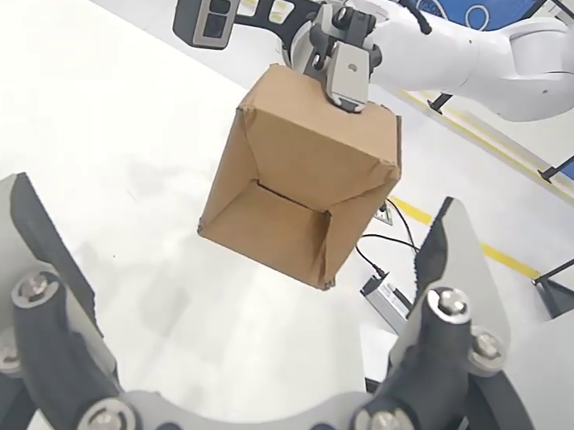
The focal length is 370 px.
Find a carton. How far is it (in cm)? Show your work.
Pixel: (312, 179)
Edge pixels: (225, 146), (377, 209)
Size in the image = sqrt((377 - 225)^2 + (209 - 146)^2) = 165 px
True size: about 7.6 cm
Depth = focal length * true size / size in the image = 370 * 7.6 / 165 = 17.0 cm
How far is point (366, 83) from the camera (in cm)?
20.1
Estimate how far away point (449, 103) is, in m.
3.417
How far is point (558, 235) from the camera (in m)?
2.708
